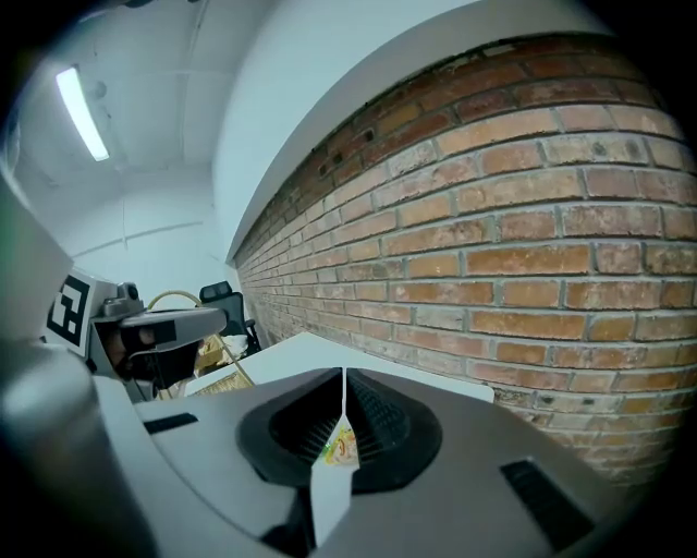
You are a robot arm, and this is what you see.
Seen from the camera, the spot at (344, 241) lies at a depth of 0.49 metres.
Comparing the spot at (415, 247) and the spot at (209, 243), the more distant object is the spot at (209, 243).
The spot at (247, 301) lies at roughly 2.01 metres from the camera.
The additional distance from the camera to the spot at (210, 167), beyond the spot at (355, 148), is 1.46 metres.
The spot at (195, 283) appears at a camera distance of 1.86 metres.
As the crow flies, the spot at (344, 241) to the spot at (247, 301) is 2.03 metres.
